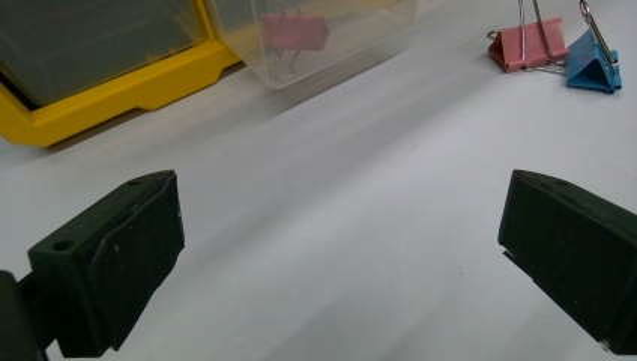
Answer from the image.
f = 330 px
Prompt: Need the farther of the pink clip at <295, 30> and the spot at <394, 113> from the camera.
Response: Probably the spot at <394, 113>.

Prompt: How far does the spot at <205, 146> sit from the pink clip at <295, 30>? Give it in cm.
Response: 8.6 centimetres or so.

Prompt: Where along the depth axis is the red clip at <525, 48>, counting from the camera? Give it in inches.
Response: About 8.5 inches from the camera.

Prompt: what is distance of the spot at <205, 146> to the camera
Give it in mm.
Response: Depth: 199 millimetres.

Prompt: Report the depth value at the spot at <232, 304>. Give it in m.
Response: 0.138 metres, roughly.

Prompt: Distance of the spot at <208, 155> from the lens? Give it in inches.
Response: The depth is 7.6 inches.

